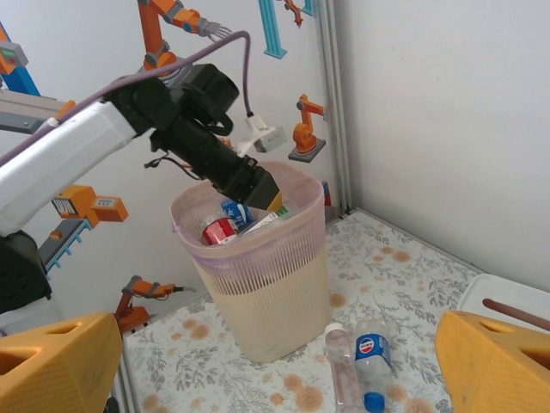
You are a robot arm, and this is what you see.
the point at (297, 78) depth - 84 cm.
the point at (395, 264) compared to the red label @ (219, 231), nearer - The red label @ (219, 231).
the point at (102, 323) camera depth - 9 cm.
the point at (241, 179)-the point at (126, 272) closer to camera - The point at (241, 179).
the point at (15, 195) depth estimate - 36 cm.
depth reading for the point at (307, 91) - 87 cm.
